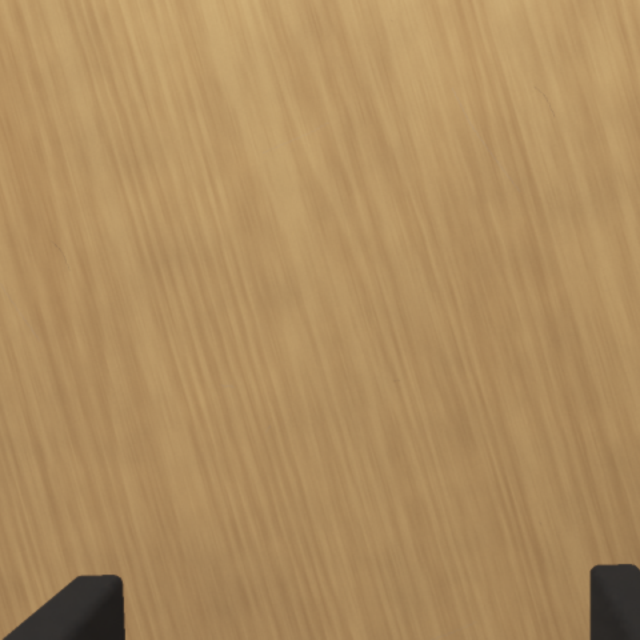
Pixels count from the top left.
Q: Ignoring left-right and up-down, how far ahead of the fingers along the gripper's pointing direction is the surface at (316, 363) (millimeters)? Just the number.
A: 248
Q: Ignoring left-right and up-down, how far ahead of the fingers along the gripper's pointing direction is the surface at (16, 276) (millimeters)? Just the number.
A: 265
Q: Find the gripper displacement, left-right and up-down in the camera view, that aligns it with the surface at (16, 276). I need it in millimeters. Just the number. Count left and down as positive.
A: 162, -48
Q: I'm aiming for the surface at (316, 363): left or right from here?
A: left
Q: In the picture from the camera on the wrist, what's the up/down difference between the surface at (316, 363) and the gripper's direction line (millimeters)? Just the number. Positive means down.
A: -13
